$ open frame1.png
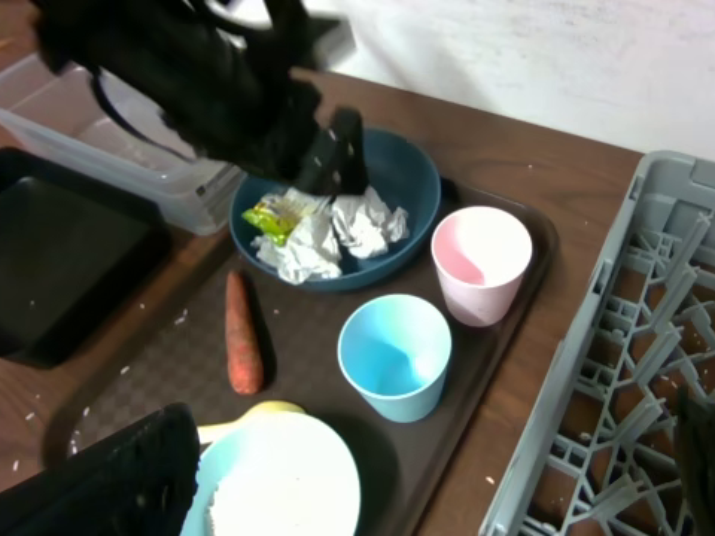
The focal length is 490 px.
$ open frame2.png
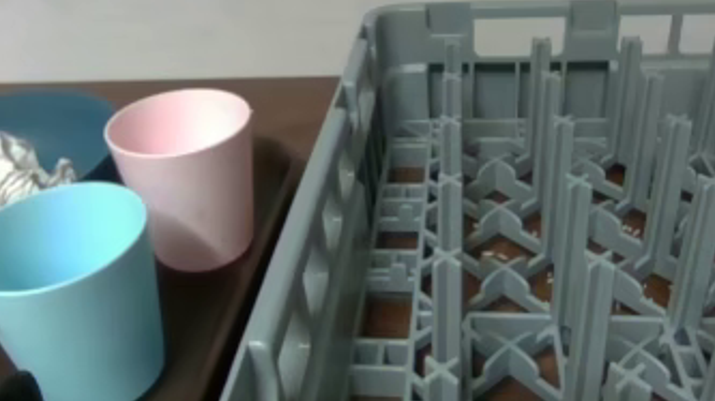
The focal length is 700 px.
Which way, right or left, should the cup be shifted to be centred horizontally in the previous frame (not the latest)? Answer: left
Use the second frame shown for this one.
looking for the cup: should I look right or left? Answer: left
